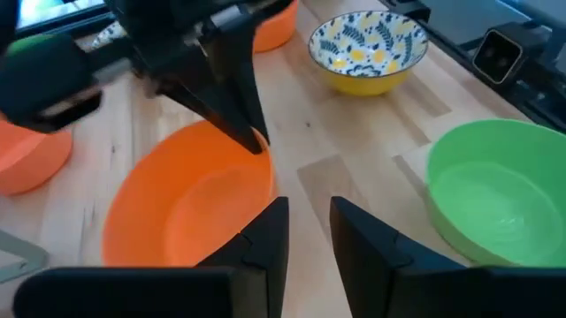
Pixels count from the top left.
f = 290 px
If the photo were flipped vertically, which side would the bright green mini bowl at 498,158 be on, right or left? Right
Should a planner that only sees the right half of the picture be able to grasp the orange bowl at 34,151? No
